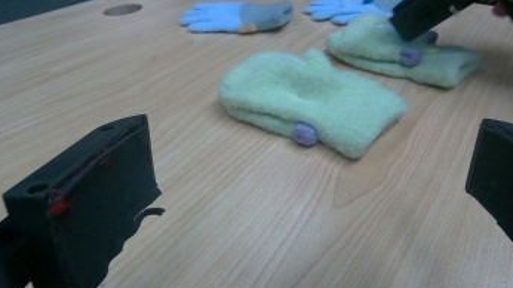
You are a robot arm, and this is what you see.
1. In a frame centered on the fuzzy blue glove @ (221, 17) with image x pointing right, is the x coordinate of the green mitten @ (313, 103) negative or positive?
Positive.
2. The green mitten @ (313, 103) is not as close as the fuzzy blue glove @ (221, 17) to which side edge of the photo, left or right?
Left.
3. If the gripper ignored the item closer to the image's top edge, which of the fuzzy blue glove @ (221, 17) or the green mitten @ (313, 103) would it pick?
The green mitten.
